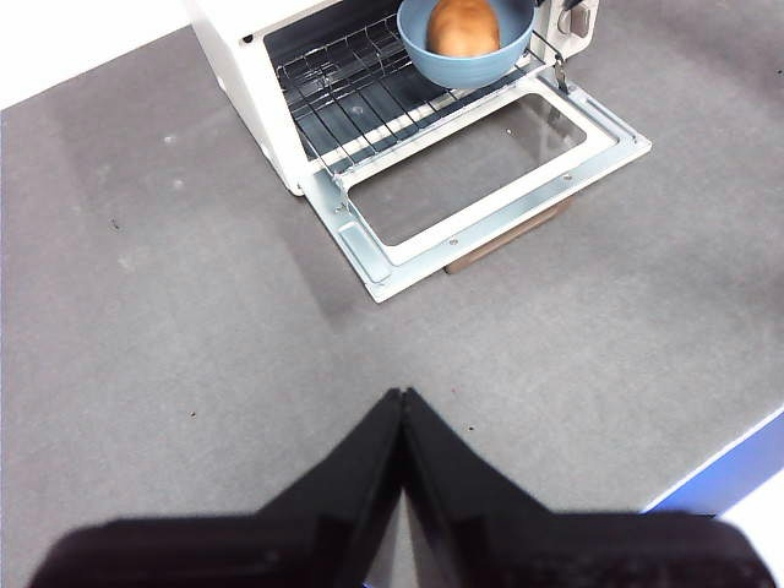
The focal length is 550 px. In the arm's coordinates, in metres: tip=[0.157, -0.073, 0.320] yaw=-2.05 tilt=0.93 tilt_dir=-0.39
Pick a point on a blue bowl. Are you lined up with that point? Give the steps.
Blue bowl: pixel (450, 72)
Spot straight below the gripper: (462, 581)
Error right in the image ≈ 0.020 m (measured parallel to the ground, though from here the point appears left of the landing spot)
Error up in the image ≈ 0.385 m
Image right, in the arm's axes = (cos(yaw), sin(yaw)) = (cos(-2.05), sin(-2.05)) = (-0.461, -0.887)
Image up, in the arm's axes = (-sin(yaw), cos(yaw)) = (0.887, -0.461)
Move = error right × image right + error up × image up = 0.020 × (-0.461, -0.887) + 0.385 × (0.887, -0.461) = (0.332, -0.195) m
New position = tip + move = (0.157, -0.073) + (0.332, -0.195) = (0.489, -0.268) m
Length of the move = √(0.332² + (-0.195)²) = 0.385 m
Lined up (within 0.02 m)? 0.385 ≥ 0.02, so no
